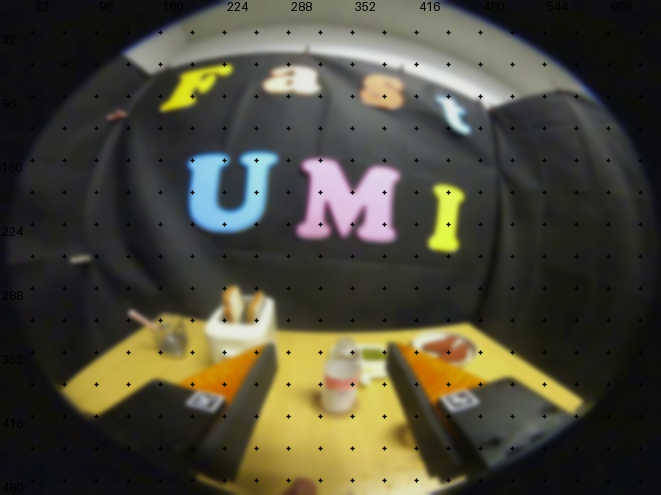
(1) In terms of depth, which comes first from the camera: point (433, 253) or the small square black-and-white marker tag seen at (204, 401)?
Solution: The small square black-and-white marker tag seen at (204, 401) sits closer.
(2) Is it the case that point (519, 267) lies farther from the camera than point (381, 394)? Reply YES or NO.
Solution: YES.
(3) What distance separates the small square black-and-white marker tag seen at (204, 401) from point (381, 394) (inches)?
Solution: Around 17.8 inches, point to point.
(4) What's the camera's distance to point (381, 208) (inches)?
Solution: Its depth is about 30.1 inches.
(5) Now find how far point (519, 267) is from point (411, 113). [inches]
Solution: roughly 37.8 inches
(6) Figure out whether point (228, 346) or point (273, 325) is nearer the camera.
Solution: Point (228, 346) is the nearer one.
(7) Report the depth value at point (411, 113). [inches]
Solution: The depth is 30.3 inches.
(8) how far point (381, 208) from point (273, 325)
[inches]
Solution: Just about 21.9 inches.
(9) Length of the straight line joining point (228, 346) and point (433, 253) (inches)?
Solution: roughly 30.9 inches
